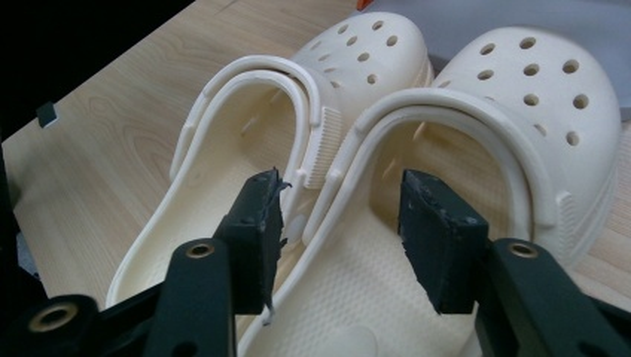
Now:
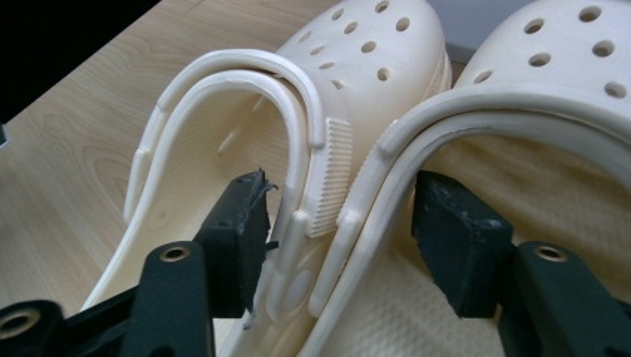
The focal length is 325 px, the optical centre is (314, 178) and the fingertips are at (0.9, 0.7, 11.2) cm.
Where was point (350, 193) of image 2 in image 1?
[335, 158]
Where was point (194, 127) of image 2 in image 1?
[226, 110]
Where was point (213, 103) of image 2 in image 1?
[243, 93]
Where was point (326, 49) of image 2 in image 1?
[331, 57]
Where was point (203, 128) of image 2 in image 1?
[232, 112]
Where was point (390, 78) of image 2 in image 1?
[377, 82]
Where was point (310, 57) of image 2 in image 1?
[318, 62]
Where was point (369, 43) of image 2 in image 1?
[364, 54]
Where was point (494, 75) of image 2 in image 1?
[451, 84]
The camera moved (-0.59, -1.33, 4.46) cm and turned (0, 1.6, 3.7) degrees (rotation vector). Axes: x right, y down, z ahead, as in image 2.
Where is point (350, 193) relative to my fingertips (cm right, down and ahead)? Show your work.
Match in image 1: (335, 158)
Lens distortion: small
Without the rotation = (335, 158) rotated by (0, -1.6, -3.7) degrees = (325, 157)
Parallax in y = 157 − 193 = -36 px
Pixels from centre = 157 − 178 = -21 px
Depth = (focal length × move down − pixels from centre × move ahead) / parallax = (325 × (-1.33) − (-21) × 4.46) / (-36) = (-432.25 − (-93.66)) / (-36) = -338.59 / (-36) = 9.4 cm
Right of the camera = (x − centre x) × depth / focal length = (350 − 314) × 9.4 / 325 = 1.0 cm
Down from the camera = (y − centre y) × depth / focal length = (193 − 178) × 9.4 / 325 = 0.4 cm
From the fingertips = (right, down, depth) − fingertips = (1.0, 0.4, 9.4) − (0.9, 0.7, 11.2) = (0.1, -0.3, -1.8) cm
Between the fingers? yes
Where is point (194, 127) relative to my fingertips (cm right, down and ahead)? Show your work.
Match in image 1: (226, 110)
Lens distortion: small
Without the rotation = (226, 110) rotated by (0, -1.6, -3.7) degrees = (212, 116)
Parallax in x = 212 − 194 = 18 px
Pixels from centre = 212 − 314 = -102 px
Depth = (focal length × move right − pixels from centre × move ahead) / parallax = (325 × (-0.59) − (-102) × 4.46) / 18 = (-191.75 − (-454.92)) / 18 = 263.17 / 18 = 14.6 cm
Right of the camera = (x − centre x) × depth / focal length = (194 − 314) × 14.6 / 325 = -5.4 cm
Down from the camera = (y − centre y) × depth / focal length = (127 − 178) × 14.6 / 325 = -2.3 cm
From the fingertips = (right, down, depth) − fingertips = (-5.4, -2.3, 14.6) − (0.9, 0.7, 11.2) = (-6.3, -3.0, 3.4) cm
Between the fingers? no
